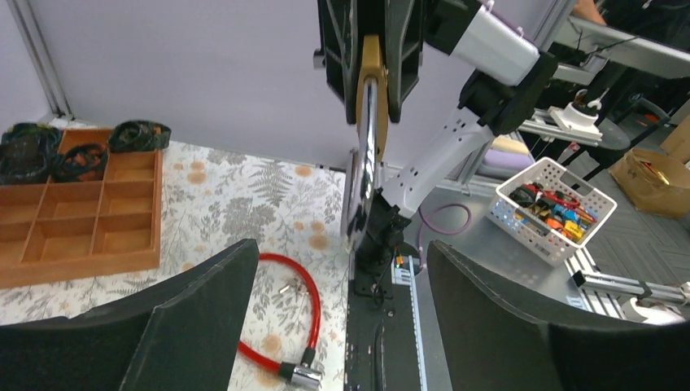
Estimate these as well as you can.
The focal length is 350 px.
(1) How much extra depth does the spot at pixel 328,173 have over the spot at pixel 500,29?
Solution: 463 mm
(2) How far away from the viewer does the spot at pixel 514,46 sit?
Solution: 415 mm
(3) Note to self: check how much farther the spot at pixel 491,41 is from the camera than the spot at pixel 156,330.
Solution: 326 mm
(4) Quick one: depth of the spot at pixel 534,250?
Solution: 793 mm
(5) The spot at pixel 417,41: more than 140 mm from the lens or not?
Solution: yes
